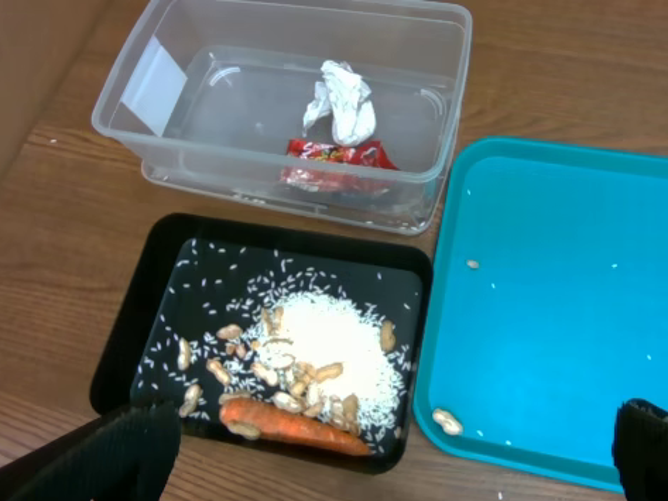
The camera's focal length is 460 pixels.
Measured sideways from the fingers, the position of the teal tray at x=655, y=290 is 232 mm right.
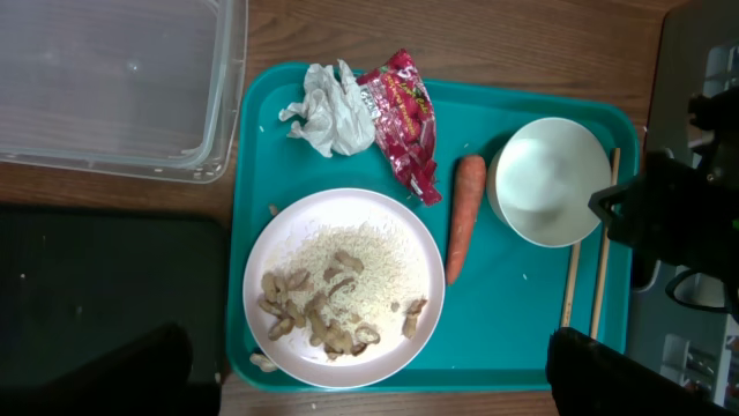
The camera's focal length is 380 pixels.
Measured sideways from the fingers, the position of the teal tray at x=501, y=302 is 137 mm right.
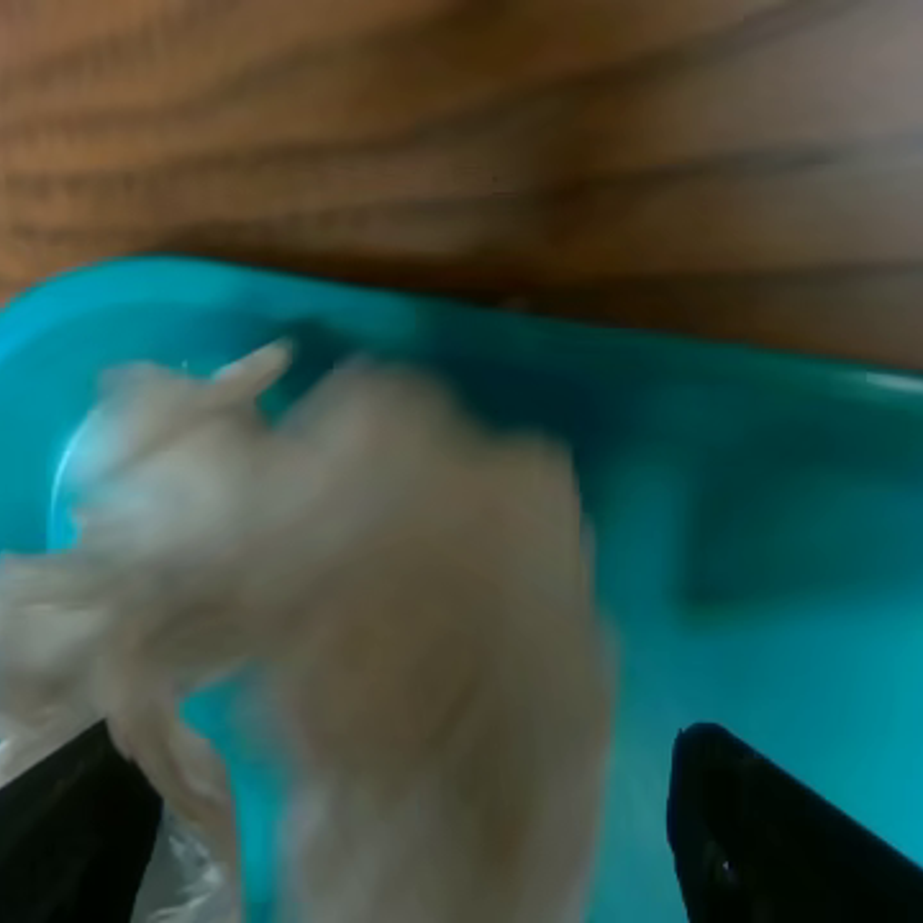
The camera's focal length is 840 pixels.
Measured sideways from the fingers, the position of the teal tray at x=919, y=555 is 63 mm right.
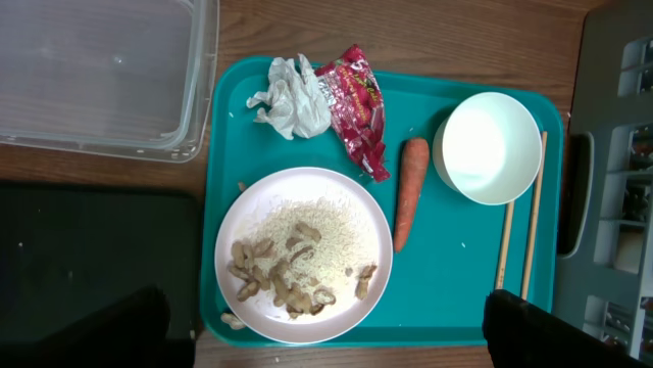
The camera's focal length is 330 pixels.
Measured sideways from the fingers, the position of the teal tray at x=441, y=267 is 135 mm right.
